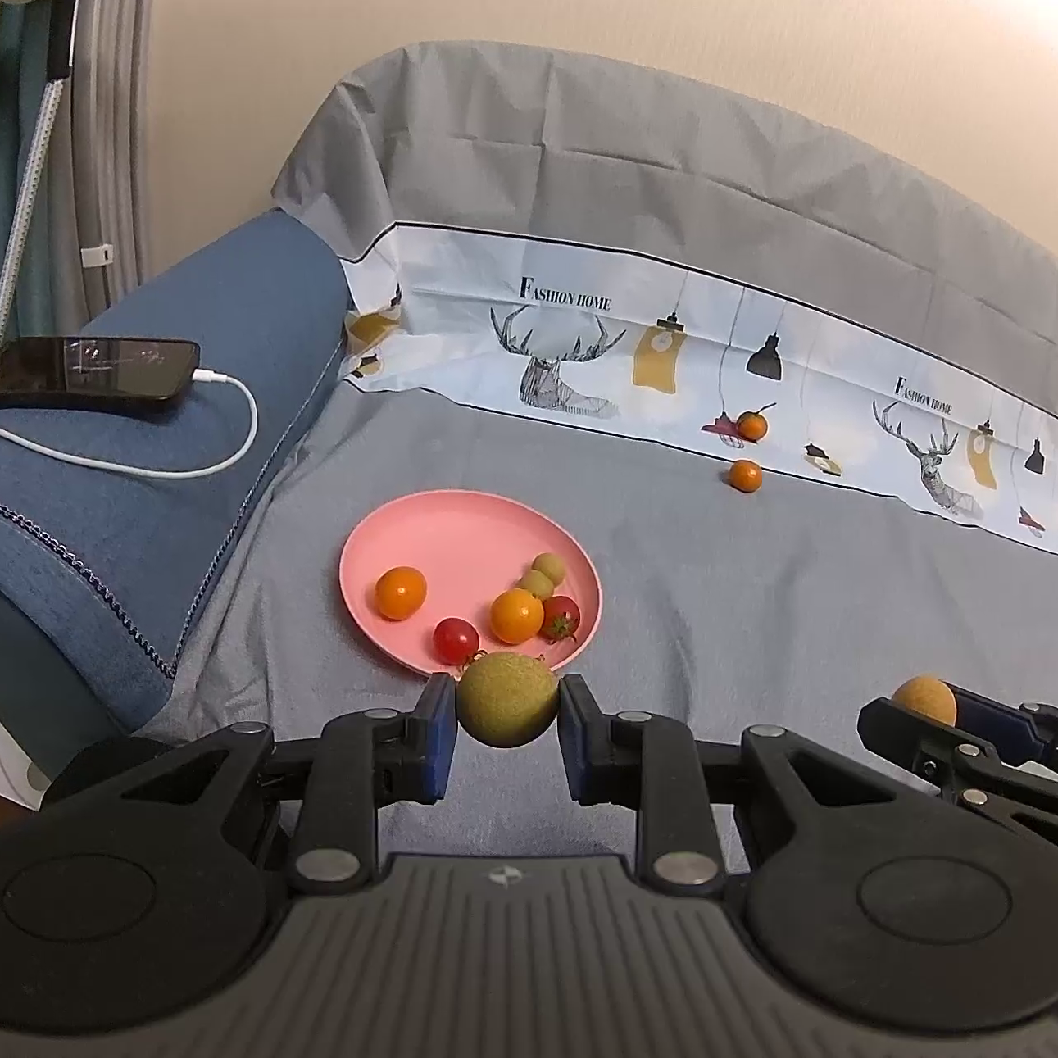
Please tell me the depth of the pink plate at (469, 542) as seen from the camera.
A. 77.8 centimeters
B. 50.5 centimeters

B.

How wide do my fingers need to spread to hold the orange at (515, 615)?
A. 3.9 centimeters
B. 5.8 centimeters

A.

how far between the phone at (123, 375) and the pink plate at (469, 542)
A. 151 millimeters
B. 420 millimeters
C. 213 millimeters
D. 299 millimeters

D.

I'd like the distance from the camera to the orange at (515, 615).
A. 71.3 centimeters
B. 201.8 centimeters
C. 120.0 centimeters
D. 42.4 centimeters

D.

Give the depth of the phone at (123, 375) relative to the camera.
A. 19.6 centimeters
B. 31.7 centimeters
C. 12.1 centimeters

B.

